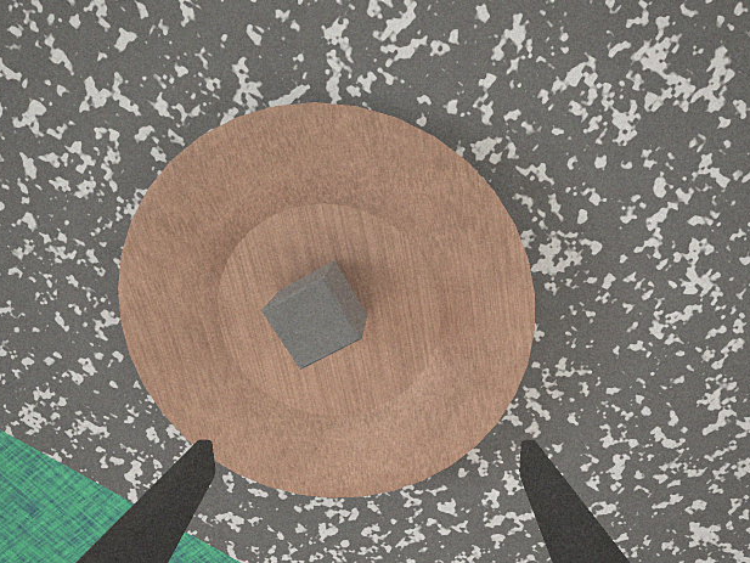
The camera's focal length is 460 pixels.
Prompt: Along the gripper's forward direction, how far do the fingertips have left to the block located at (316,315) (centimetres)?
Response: about 4.7 centimetres

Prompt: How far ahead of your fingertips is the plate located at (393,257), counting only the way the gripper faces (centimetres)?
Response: about 7.7 centimetres

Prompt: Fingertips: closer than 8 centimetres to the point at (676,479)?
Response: no

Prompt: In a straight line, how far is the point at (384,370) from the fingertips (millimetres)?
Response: about 79 millimetres

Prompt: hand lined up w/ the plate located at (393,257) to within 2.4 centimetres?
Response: no

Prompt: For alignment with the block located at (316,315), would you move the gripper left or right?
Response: left

